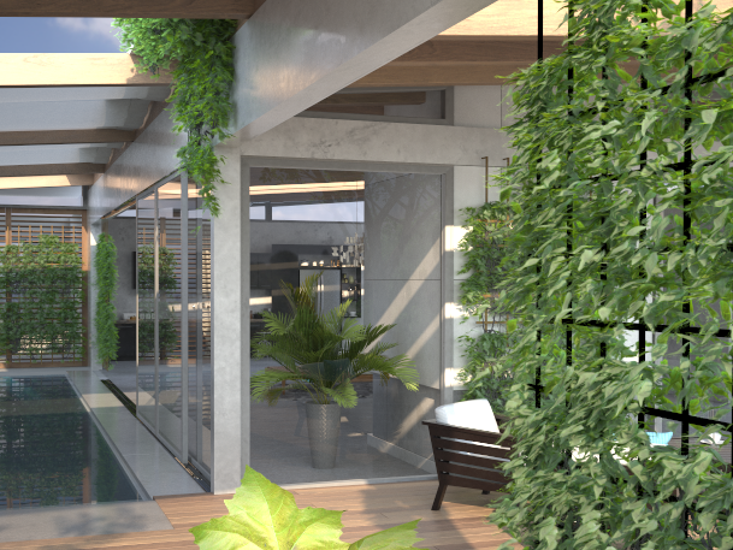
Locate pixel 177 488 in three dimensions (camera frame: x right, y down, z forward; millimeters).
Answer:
(-1545, 1745, 8750)

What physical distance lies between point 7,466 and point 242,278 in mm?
3449

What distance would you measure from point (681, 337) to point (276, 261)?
5969 millimetres

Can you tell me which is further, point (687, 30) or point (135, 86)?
point (135, 86)

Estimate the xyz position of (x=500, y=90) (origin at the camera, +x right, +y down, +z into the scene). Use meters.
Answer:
(1.15, -1.58, 9.15)

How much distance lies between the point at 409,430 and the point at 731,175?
6.64 meters

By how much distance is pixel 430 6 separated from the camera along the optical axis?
160 inches

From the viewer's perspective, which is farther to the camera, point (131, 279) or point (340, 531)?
point (131, 279)

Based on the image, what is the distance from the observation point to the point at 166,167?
1073 cm

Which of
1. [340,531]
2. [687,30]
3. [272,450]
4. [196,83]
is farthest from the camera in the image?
[272,450]

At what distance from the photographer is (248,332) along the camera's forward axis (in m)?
8.43

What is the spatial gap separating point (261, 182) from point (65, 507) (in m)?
2.88

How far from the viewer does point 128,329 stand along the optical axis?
2246cm

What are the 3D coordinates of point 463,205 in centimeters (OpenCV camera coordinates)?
(83, -59, 904)

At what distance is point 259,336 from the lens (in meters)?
8.50

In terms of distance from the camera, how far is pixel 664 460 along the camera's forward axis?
2690 mm

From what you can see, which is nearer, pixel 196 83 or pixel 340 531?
pixel 340 531

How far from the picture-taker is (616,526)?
295cm

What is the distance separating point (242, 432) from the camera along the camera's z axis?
8.41 m

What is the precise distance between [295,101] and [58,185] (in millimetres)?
14428

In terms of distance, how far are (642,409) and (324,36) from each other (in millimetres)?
3159

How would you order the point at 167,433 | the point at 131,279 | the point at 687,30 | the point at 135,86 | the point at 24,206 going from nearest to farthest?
1. the point at 687,30
2. the point at 135,86
3. the point at 167,433
4. the point at 24,206
5. the point at 131,279

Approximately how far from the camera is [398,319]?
8879mm
